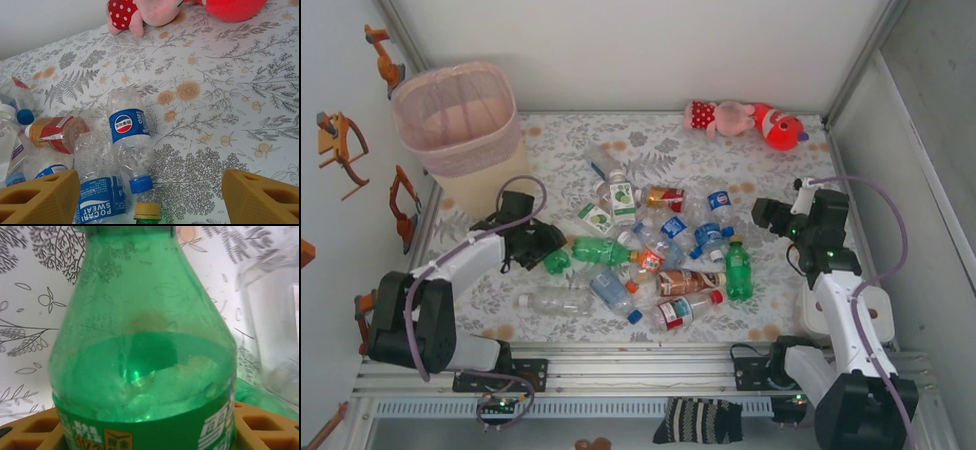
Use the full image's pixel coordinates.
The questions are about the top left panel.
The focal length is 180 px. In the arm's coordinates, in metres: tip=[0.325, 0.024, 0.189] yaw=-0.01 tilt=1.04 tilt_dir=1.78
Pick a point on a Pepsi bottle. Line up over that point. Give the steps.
Pepsi bottle: pixel (128, 135)
Where the gripper would land: (197, 204)
Offset right in the picture ~ -0.075 m
Offset up in the picture ~ 0.082 m
Picture right, in the arm's axes = (cos(yaw), sin(yaw)) = (cos(-0.01), sin(-0.01)) = (1.000, -0.010)
Picture up, in the arm's axes = (-sin(yaw), cos(yaw)) = (0.010, 1.000)
Move = offset right * picture right + offset up * picture up = -0.075 * (1.000, -0.010) + 0.082 * (0.010, 1.000) = (-0.074, 0.083) m
Target = tip + move = (0.325, 0.024) + (-0.074, 0.083) = (0.251, 0.107) m
Distance to move = sqrt((-0.074)**2 + 0.083**2) = 0.111 m
Lined up before the move (within 0.02 m)? 0.111 >= 0.02, so no
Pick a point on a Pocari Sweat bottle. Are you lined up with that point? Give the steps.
Pocari Sweat bottle: pixel (96, 186)
Where the gripper would land: (197, 204)
Offset right in the picture ~ -0.113 m
Offset up in the picture ~ 0.018 m
Picture right, in the arm's axes = (cos(yaw), sin(yaw)) = (cos(-0.01), sin(-0.01)) = (1.000, -0.010)
Picture up, in the arm's axes = (-sin(yaw), cos(yaw)) = (0.010, 1.000)
Move = offset right * picture right + offset up * picture up = -0.113 * (1.000, -0.010) + 0.018 * (0.010, 1.000) = (-0.113, 0.019) m
Target = tip + move = (0.325, 0.024) + (-0.113, 0.019) = (0.212, 0.043) m
Distance to move = sqrt((-0.113)**2 + 0.019**2) = 0.115 m
Lined up (within 0.02 m)? 0.115 >= 0.02, so no
